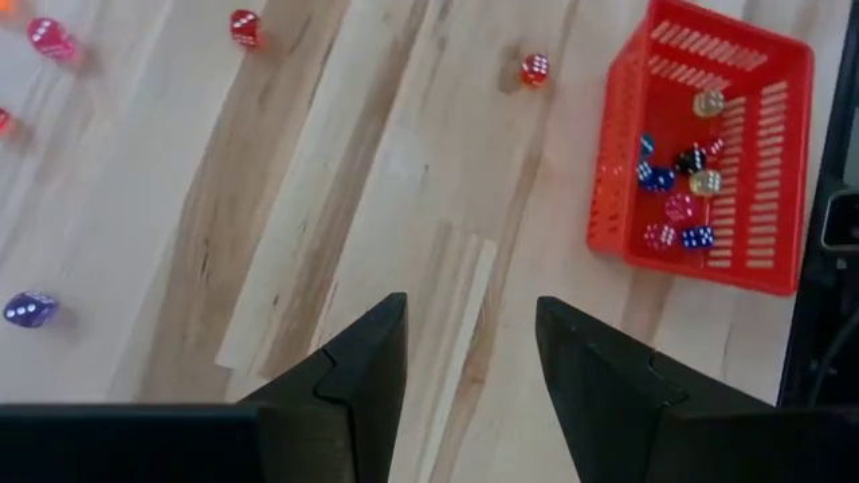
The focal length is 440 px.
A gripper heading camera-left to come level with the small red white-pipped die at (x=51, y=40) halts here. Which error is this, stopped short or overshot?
stopped short
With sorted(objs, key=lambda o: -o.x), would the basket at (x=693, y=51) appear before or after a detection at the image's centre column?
before
